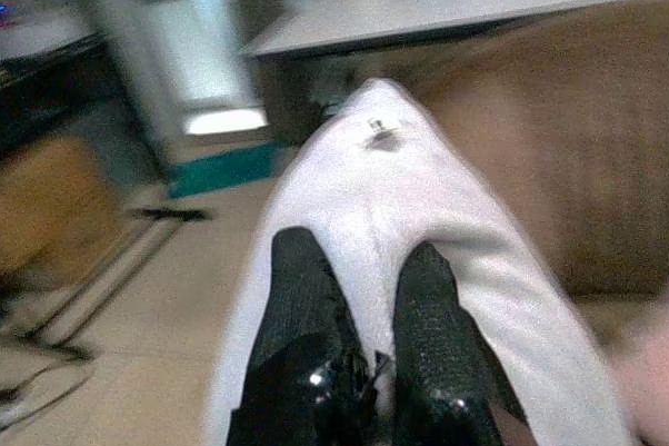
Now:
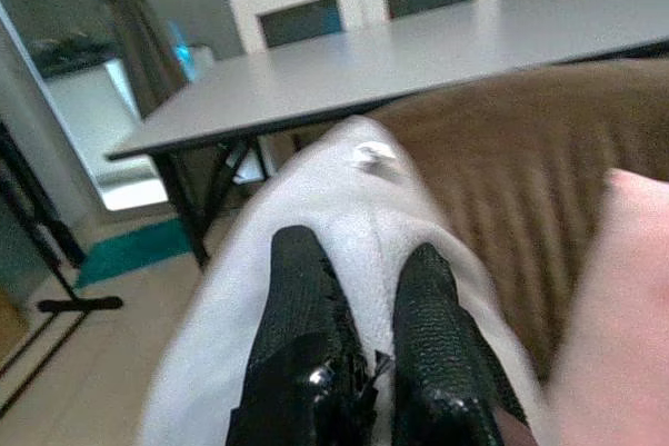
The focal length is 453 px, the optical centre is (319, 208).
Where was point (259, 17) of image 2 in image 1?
out of view
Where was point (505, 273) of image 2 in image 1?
[640, 185]
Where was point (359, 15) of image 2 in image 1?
out of view
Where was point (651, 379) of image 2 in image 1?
out of view
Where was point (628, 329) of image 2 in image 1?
out of view
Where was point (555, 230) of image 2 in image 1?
out of view
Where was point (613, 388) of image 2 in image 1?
out of view
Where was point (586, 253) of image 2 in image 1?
out of view
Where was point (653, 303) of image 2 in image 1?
out of view
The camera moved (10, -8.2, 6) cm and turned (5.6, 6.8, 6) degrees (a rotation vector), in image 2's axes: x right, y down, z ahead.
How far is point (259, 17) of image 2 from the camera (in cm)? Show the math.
Same point in image 1: out of view, so can't triangulate
Depth by eye ≈ 117.9 cm
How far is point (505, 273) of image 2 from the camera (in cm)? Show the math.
Same point in image 1: (640, 185)
Lens distortion: small
With the camera's turn undone = (640, 185) rotated by (-5.6, -6.8, -6) degrees = (563, 201)
Shift in y = 201 - 273 = -72 px
Pixels from centre = 201 - 208 = -7 px
Depth = (focal length * move down - pixels from centre * move ahead) / shift = (453 * (-8.2) - (-7) * 6) / (-72) = (-3714.6 - (-42)) / (-72) = -3672.6 / (-72) = 51.0 cm
